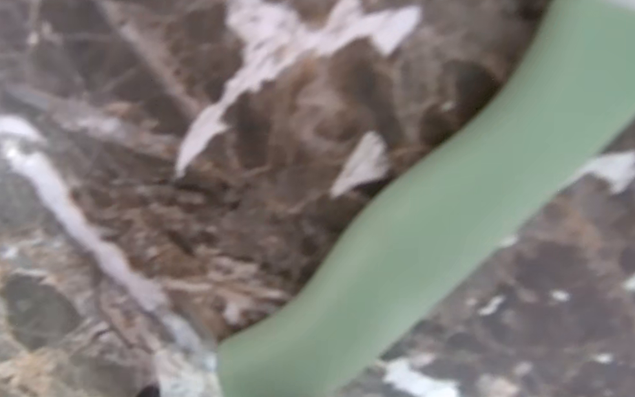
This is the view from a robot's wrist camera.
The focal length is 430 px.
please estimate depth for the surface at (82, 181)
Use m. The distance between the lens and the surface at (82, 181) is 0.062 m.
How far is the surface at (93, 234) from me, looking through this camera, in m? The surface at (93, 234) sits 0.067 m from the camera.
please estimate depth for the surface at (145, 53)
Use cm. The surface at (145, 53) sits 5.6 cm from the camera.
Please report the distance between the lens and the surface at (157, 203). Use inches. The estimated depth of the surface at (157, 203) from the camera is 2.6 in.
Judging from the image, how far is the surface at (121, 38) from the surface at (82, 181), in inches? The Euclidean distance from the surface at (121, 38) to the surface at (82, 181) measures 0.9 in.
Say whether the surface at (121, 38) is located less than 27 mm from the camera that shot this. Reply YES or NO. NO
